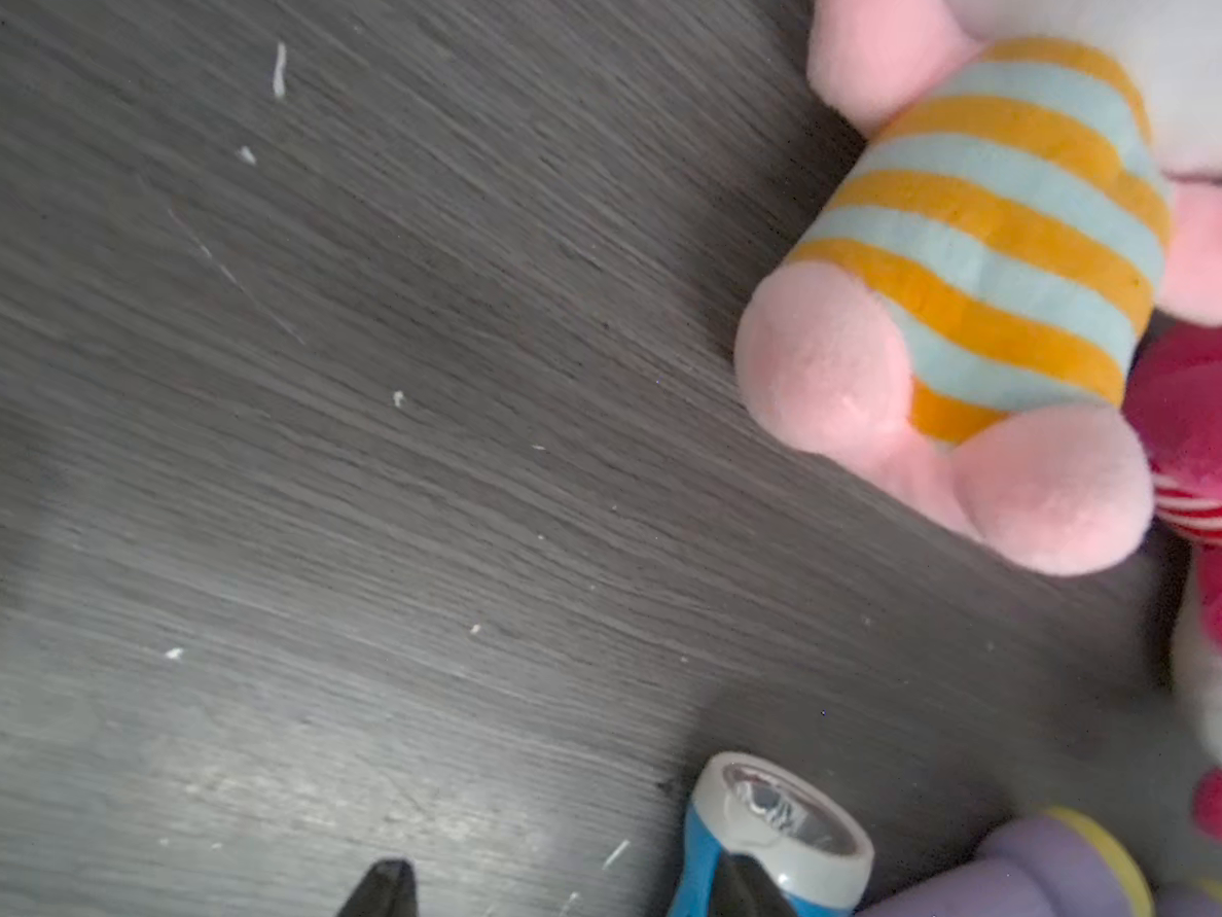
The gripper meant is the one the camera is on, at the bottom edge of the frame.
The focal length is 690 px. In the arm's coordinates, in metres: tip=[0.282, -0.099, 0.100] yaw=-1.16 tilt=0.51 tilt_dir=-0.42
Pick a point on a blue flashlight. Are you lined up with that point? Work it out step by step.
Blue flashlight: pixel (756, 812)
Going straight down, the gripper lands at: (423, 681)
Gap right in the picture: about 0.081 m
Gap up in the picture: about -0.036 m
Picture right, in the arm's axes = (cos(yaw), sin(yaw)) = (cos(-1.16), sin(-1.16)) = (0.399, -0.917)
Picture up, in the arm's axes = (-sin(yaw), cos(yaw)) = (0.917, 0.399)
Move = gap right * picture right + gap up * picture up = 0.081 * (0.399, -0.917) + (-0.036) * (0.917, 0.399) = (-0.001, -0.089) m
Goal = tip + move = (0.282, -0.099) + (-0.001, -0.089) = (0.281, -0.188) m
Distance to move = sqrt((-0.001)^2 + (-0.089)^2) = 0.089 m
Lined up (within 0.02 m)? 0.089 >= 0.02, so no
